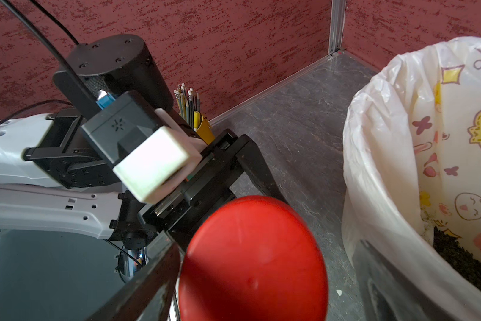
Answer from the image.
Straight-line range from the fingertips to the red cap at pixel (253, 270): 0.016 meters.
